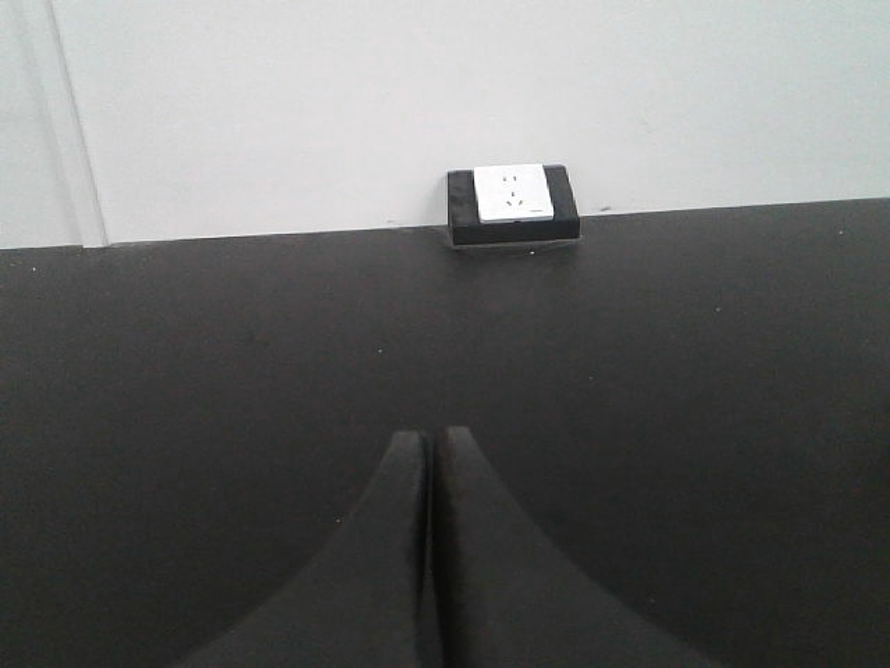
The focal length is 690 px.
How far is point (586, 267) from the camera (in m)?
0.70
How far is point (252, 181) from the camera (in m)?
0.83
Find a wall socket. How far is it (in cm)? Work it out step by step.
Pixel: (511, 191)
Endpoints: (475, 195), (547, 191)
Apparent size = sqrt((547 - 475)^2 + (195 - 191)^2) = 72 px
True size ≈ 8.5 cm
Distance from the camera = focal length * true size / apparent size = 690 * 8.5 / 72 = 81.5 cm
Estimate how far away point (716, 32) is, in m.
0.80
